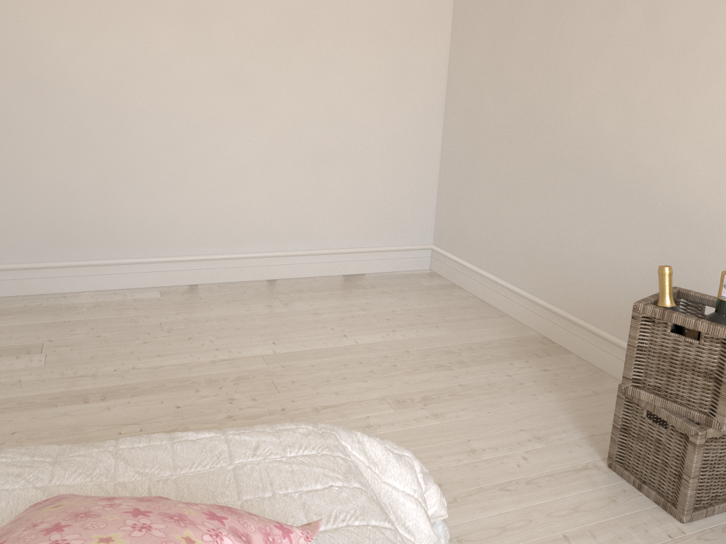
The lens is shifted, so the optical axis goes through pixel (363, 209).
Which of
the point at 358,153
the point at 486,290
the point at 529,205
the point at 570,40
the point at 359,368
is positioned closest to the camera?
the point at 359,368

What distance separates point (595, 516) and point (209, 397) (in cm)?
125

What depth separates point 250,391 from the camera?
7.22ft

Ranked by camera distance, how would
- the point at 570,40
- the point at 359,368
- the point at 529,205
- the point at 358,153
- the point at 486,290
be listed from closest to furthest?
the point at 359,368 < the point at 570,40 < the point at 529,205 < the point at 486,290 < the point at 358,153

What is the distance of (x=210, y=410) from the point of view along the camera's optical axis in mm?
2057

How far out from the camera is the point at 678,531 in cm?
161

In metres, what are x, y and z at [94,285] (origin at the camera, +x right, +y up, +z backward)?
(-1.33, -0.38, -3.11)

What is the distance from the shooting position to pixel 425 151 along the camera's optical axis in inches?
146

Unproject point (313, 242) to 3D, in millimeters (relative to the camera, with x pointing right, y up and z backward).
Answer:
(-282, -190, -3535)

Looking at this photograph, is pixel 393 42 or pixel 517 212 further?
pixel 393 42

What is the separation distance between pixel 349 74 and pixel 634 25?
4.97 feet

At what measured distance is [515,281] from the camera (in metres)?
3.10

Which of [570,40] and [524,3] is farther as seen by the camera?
[524,3]

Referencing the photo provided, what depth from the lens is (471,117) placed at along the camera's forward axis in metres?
3.44

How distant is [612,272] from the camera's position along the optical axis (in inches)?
99.1

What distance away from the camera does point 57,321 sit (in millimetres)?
2711

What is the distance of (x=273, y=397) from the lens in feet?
7.11

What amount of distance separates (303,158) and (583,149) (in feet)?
4.84

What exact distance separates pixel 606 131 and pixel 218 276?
2050 millimetres

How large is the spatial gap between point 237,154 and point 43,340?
1.28 metres

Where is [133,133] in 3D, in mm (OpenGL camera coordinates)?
(-1118, 369, -3051)

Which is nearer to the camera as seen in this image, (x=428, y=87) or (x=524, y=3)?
(x=524, y=3)

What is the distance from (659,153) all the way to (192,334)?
199 cm
